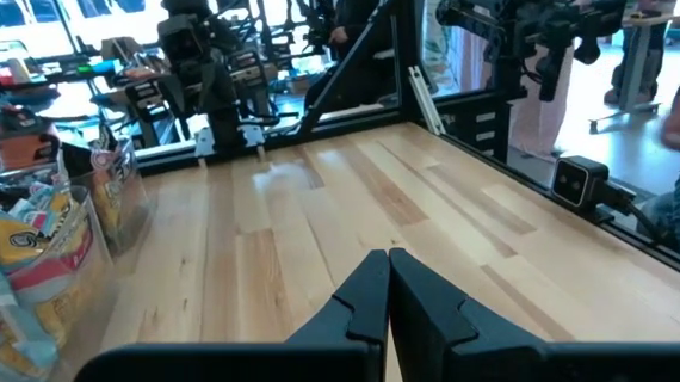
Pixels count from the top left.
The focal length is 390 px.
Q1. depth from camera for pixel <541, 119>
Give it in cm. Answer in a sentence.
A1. Pixel <541, 119> sits 245.6cm from the camera.

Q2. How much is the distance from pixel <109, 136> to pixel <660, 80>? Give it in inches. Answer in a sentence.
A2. As the crow flies, pixel <109, 136> to pixel <660, 80> is 156.0in.

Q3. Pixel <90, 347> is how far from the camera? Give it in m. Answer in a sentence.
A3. From the lens, pixel <90, 347> is about 0.330m away.

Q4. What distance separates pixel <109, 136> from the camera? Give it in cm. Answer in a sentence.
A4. From where the picture was taken, pixel <109, 136> is about 48.7cm away.

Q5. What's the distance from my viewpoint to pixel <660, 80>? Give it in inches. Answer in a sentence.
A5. In camera coordinates, pixel <660, 80> has a depth of 120.6in.

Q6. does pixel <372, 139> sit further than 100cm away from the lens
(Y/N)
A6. N

